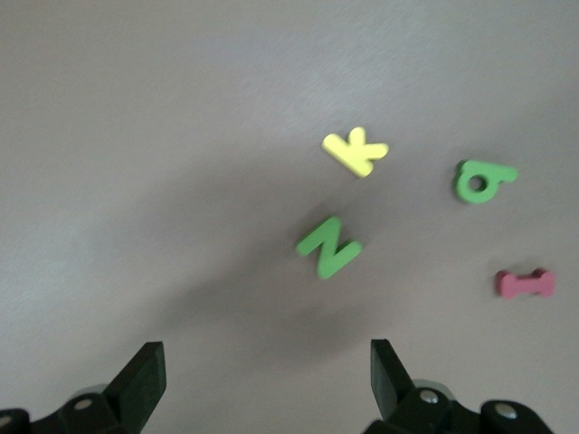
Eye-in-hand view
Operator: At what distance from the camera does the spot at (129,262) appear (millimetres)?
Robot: 230 millimetres.
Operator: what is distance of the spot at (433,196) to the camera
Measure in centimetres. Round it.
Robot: 22 centimetres.
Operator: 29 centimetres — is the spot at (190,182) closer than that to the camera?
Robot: Yes.
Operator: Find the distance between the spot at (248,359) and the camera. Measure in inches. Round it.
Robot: 10 inches.
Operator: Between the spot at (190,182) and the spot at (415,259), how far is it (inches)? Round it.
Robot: 6 inches.
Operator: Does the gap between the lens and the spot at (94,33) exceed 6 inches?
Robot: Yes.
